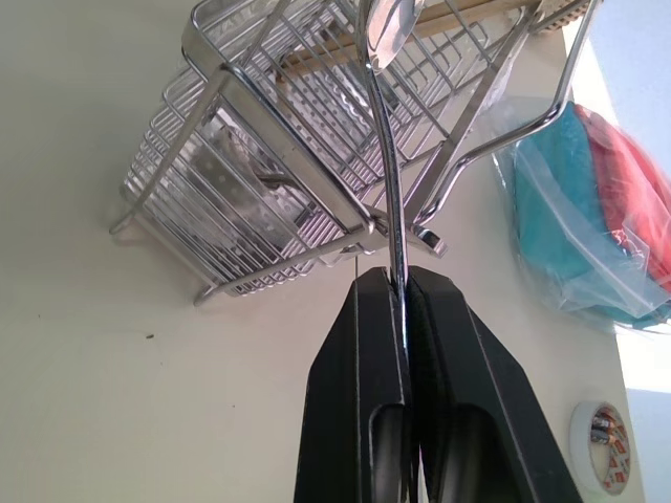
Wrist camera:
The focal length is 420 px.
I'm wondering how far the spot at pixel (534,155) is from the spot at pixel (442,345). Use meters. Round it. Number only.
0.40
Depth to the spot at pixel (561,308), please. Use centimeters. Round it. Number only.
47
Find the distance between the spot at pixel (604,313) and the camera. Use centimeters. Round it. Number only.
49
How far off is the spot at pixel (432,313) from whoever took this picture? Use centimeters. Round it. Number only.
7
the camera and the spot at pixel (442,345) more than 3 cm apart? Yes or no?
Yes.
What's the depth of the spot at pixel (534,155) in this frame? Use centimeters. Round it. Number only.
41
